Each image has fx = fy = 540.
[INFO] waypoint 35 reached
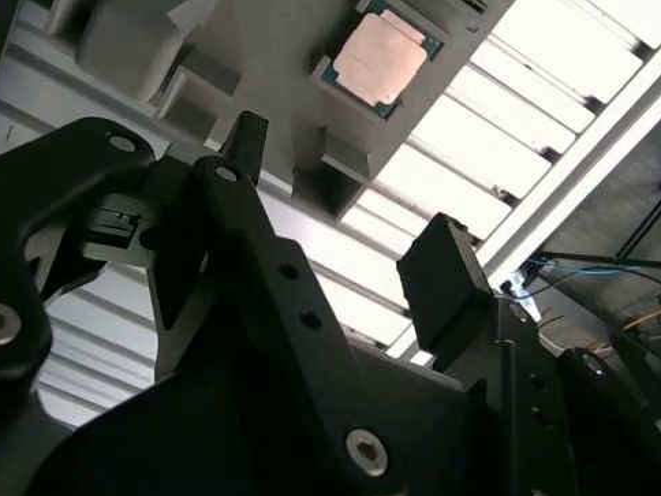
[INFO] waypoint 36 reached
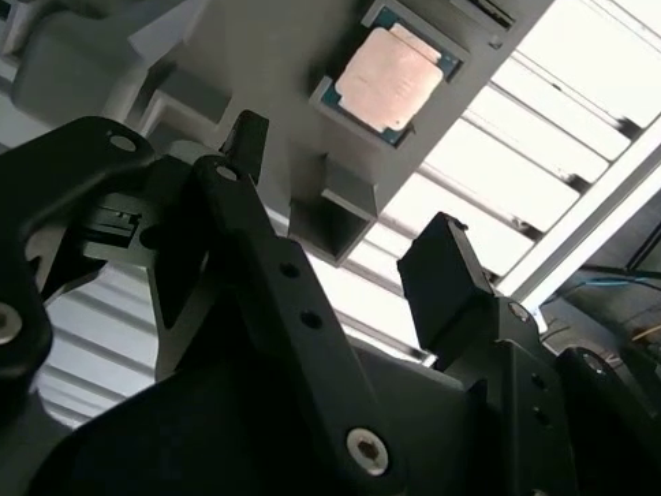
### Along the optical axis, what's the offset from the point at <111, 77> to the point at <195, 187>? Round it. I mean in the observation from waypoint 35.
about -8 cm

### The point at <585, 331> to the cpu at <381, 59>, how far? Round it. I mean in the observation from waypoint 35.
about 140 cm

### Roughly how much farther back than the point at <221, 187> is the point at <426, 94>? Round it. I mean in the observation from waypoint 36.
about 16 cm

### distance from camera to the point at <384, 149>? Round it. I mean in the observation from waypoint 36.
about 30 cm

